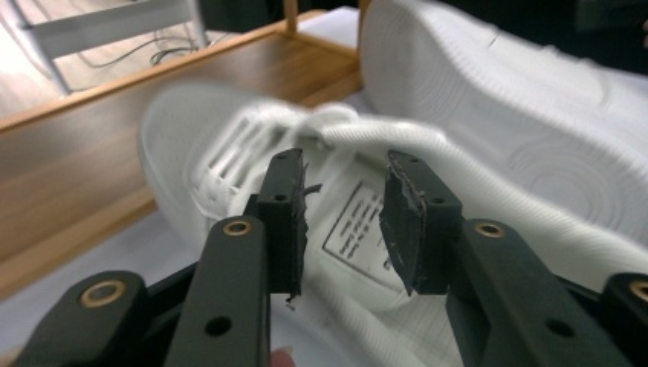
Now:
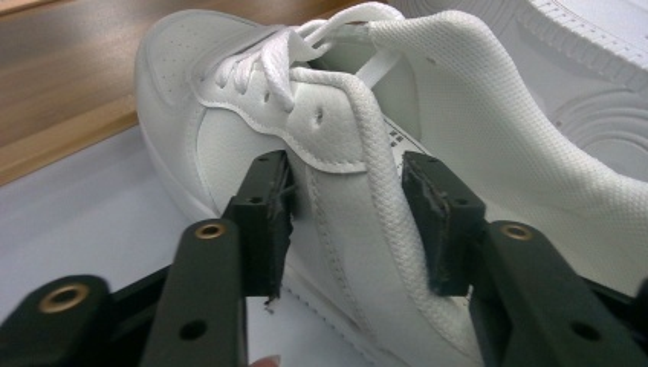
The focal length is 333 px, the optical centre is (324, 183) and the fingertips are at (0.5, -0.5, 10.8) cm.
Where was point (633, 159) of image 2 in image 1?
[571, 190]
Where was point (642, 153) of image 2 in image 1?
[574, 184]
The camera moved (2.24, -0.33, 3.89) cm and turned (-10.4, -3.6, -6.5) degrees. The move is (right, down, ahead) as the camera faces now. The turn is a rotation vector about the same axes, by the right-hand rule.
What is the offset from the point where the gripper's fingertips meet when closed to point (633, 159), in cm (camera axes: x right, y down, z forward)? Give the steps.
Same point in image 1: (571, 190)
Lens distortion: small
With the camera's turn undone = (571, 190) rotated by (10.4, 3.6, 6.5) degrees = (607, 159)
Disparity in x = 607 - 633 = -26 px
Pixels from centre = 607 - 324 = 283 px
Depth = (focal length × move right - pixels from centre × move ahead) / disparity = (333 × 2.24 - 283 × 3.89) / (-26) = (745.92 - 1100.87) / (-26) = -354.95 / (-26) = 13.7 cm
Right of the camera ≈ 12.9 cm
Down from the camera ≈ -1.0 cm
Offset = (right, down, depth) - fingertips = (12.9, -1.0, 13.7) - (0.5, -0.5, 10.8) = (12.4, -0.5, 2.9) cm
Between the fingers? no
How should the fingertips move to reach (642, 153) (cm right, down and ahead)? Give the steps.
Same point in image 1: (574, 184)
Lens distortion: small
With the camera's turn undone = (574, 184) rotated by (10.4, 3.6, 6.5) degrees = (612, 153)
Disparity in x = 612 - 642 = -30 px
Pixels from centre = 612 - 324 = 288 px
Depth = (focal length × move right - pixels from centre × move ahead) / disparity = (333 × 2.24 - 288 × 3.89) / (-30) = (745.92 - 1120.32) / (-30) = -374.4 / (-30) = 12.5 cm
Right of the camera ≈ 12.1 cm
Down from the camera ≈ -1.1 cm
Offset = (right, down, depth) - fingertips = (12.1, -1.1, 12.5) - (0.5, -0.5, 10.8) = (11.6, -0.6, 1.7) cm
Between the fingers? no
